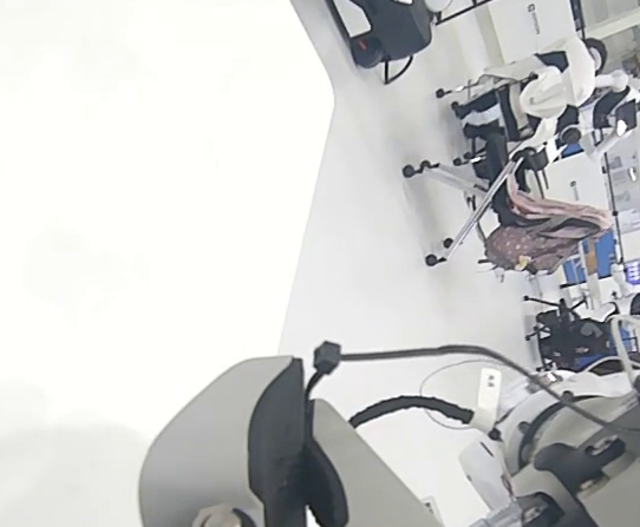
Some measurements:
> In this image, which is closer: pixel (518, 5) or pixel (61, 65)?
The nearer to the camera, of pixel (518, 5) and pixel (61, 65), is pixel (61, 65).
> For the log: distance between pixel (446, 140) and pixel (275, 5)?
Straight-line distance, pixel (446, 140) to pixel (275, 5): 3.415m.
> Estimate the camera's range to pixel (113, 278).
From the lens, pixel (113, 278) is about 0.324m away.
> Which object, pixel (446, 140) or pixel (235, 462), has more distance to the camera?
Of pixel (446, 140) and pixel (235, 462), the more remote from the camera is pixel (446, 140).
